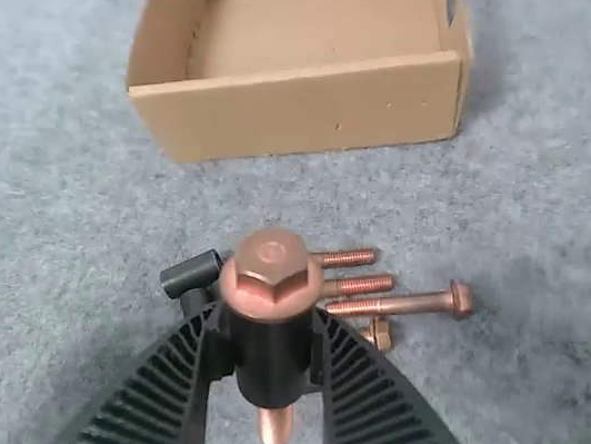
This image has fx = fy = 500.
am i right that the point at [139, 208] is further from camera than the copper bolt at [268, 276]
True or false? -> true
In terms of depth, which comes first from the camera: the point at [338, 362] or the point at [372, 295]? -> I'd say the point at [338, 362].
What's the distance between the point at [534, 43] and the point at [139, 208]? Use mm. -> Roughly 283 mm in a straight line.
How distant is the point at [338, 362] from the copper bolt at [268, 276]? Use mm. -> Straight line: 25 mm.
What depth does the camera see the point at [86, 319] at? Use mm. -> Looks like 301 mm.
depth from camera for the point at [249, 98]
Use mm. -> The point at [249, 98] sits about 283 mm away.
